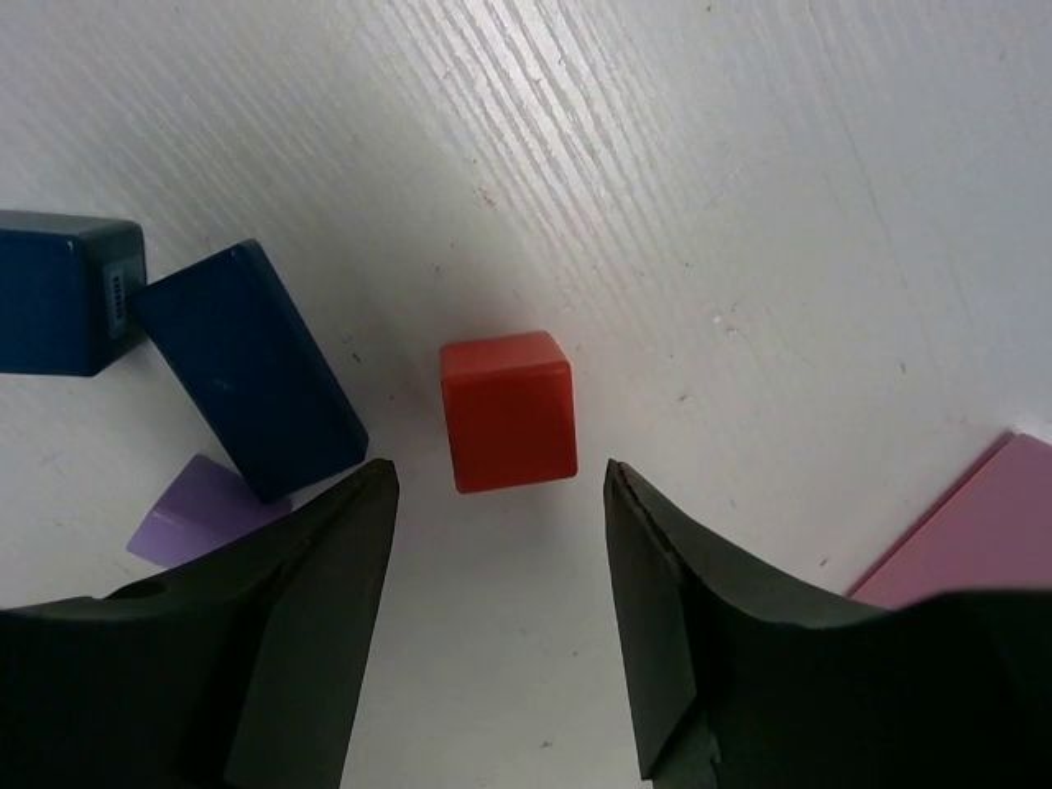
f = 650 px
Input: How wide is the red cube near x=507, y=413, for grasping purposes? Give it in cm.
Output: 2.9 centimeters
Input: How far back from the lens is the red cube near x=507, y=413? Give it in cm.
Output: 14.8 centimeters
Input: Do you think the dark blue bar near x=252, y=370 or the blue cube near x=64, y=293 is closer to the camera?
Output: the blue cube
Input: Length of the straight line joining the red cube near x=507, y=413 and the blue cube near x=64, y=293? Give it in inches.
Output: 3.7 inches
